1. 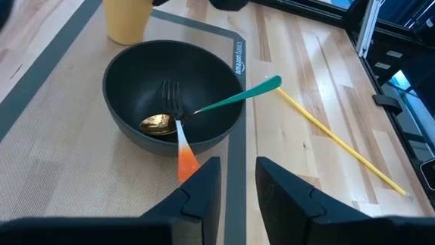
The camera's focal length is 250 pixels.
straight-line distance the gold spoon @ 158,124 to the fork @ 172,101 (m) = 0.04
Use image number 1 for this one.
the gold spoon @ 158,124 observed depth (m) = 0.29
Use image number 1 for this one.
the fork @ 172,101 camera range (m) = 0.32
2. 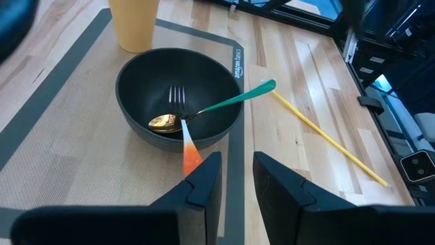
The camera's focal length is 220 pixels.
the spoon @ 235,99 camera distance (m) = 0.28
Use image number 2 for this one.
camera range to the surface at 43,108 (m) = 0.28
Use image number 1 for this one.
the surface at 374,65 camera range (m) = 0.72
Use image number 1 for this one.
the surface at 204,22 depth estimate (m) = 0.49
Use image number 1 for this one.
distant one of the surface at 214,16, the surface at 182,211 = surface at 214,16
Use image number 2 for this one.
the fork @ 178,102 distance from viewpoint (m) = 0.32
